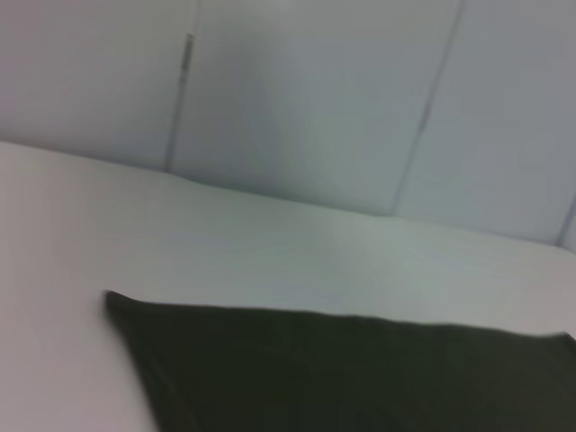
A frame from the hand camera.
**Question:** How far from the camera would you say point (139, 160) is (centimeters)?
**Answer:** It's about 82.0 centimeters away.

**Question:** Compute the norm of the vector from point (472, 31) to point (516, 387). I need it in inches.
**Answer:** approx 23.0 inches

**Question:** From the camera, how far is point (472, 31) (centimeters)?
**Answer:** Around 87.2 centimeters.

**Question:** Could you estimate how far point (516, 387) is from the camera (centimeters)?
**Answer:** 51.1 centimeters or so.

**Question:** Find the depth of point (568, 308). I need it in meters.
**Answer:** It's roughly 0.763 meters from the lens.

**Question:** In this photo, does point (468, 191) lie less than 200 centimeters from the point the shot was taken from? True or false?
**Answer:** true

